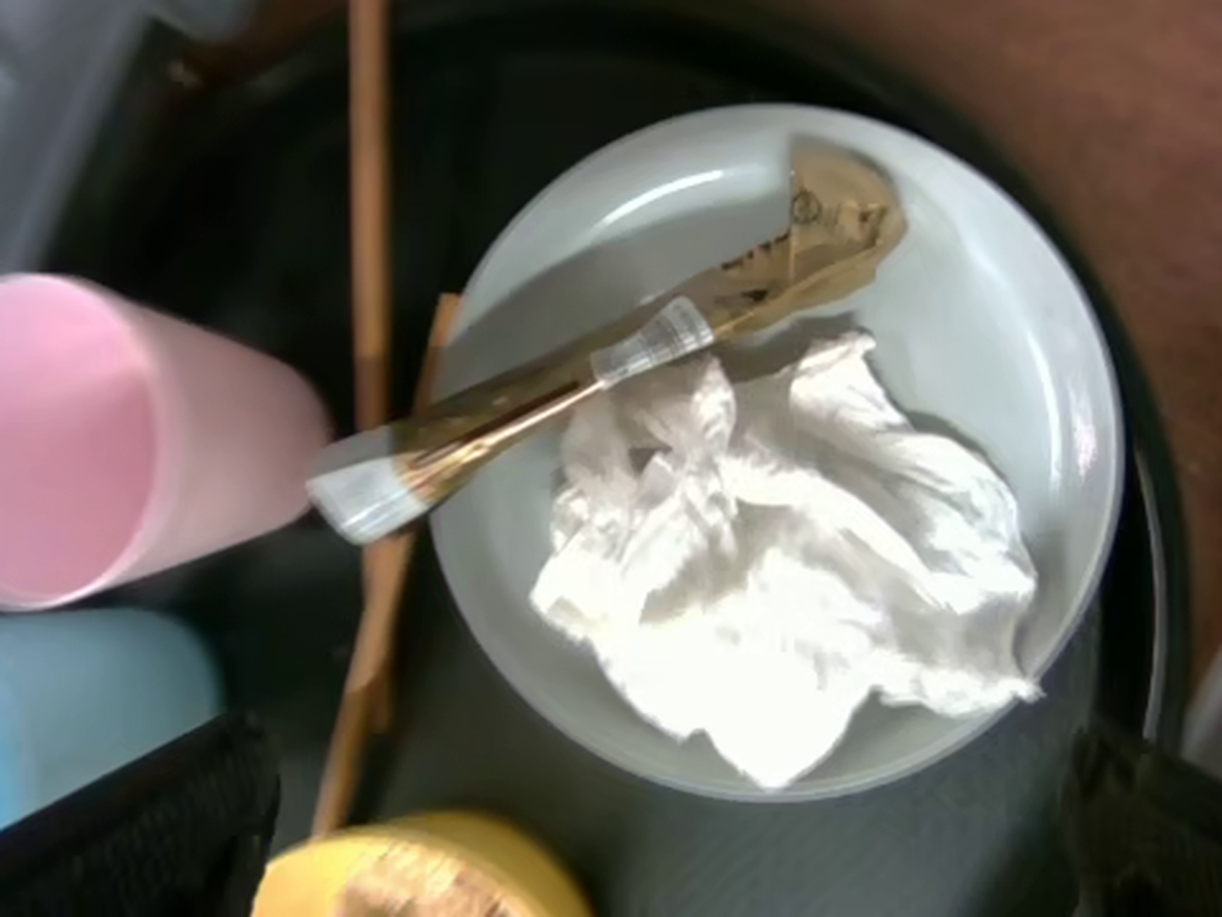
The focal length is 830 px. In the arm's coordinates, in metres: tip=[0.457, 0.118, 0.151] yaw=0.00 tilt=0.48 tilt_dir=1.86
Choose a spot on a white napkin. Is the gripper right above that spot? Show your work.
White napkin: pixel (787, 574)
Going straight down, the gripper lands at: (726, 624)
Error right in the image ≈ 0.014 m
Error up in the image ≈ 0.010 m
Image right, in the arm's axes = (cos(yaw), sin(yaw)) = (cos(0.00), sin(0.00)) = (1.000, 0.000)
Image up, in the arm's axes = (-sin(yaw), cos(yaw)) = (0.000, 1.000)
Move = error right · image right + error up · image up = 0.014 · (1.000, 0.000) + 0.010 · (0.000, 1.000) = (0.014, 0.010) m
Target = tip + move = (0.457, 0.118) + (0.014, 0.010) = (0.471, 0.128) m
Distance to move = √(0.014² + 0.010²) = 0.017 m
Lined up (within 0.02 m)? 0.017 < 0.02, so yes
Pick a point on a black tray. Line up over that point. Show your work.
Black tray: pixel (210, 215)
Going straight down, the gripper lands at: (726, 624)
Error right in the image ≈ -0.174 m
Error up in the image ≈ 0.119 m
Image right, in the arm's axes = (cos(yaw), sin(yaw)) = (cos(0.00), sin(0.00)) = (1.000, 0.000)
Image up, in the arm's axes = (-sin(yaw), cos(yaw)) = (0.000, 1.000)
Move = error right · image right + error up · image up = -0.174 · (1.000, 0.000) + 0.119 · (0.000, 1.000) = (-0.174, 0.119) m
Target = tip + move = (0.457, 0.118) + (-0.174, 0.119) = (0.283, 0.237) m
Distance to move = √((-0.174)² + 0.119²) = 0.211 m
Lined up before the move (within 0.02 m)? 0.211 ≥ 0.02, so no
